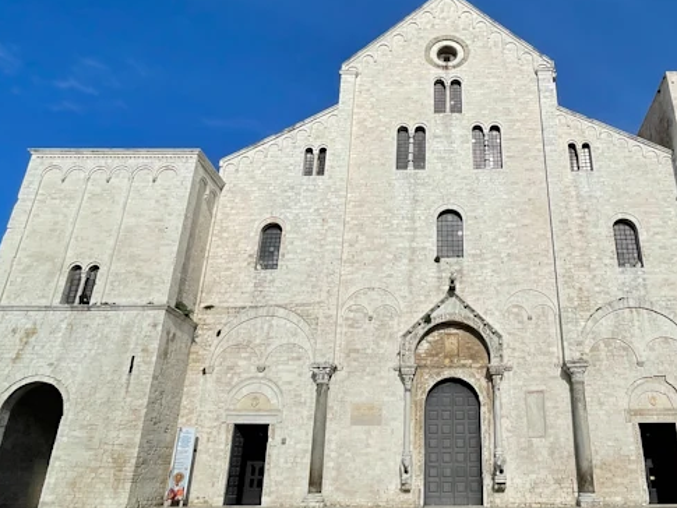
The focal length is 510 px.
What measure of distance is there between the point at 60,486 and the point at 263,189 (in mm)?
10690

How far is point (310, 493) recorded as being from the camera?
47.4 ft

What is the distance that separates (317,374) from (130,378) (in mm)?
4965

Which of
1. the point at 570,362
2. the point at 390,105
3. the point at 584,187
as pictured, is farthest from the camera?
the point at 390,105

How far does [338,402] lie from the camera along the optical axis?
15.7 m

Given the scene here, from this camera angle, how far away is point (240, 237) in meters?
19.1

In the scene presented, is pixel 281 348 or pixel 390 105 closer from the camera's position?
pixel 281 348

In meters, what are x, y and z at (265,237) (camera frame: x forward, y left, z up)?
(19.19, 2.30, 0.52)

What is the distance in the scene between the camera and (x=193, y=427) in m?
16.4

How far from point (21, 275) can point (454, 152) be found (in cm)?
1421

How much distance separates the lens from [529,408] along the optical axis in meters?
14.2

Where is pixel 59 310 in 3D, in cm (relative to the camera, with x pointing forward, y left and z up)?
(1677, 767, -170)

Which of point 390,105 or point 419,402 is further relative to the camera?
point 390,105

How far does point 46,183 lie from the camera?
63.4 feet

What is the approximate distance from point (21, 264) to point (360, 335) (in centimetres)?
1040

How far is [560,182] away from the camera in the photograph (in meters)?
16.9

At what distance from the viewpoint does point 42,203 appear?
1900 cm

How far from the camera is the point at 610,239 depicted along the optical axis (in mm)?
15811

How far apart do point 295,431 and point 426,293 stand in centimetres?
582

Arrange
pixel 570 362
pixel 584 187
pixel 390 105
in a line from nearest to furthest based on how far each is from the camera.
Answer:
pixel 570 362
pixel 584 187
pixel 390 105

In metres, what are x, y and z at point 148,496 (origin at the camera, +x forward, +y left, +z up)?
(14.86, 4.87, -6.55)

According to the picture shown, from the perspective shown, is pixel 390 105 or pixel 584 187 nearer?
pixel 584 187

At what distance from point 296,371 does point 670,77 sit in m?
16.6
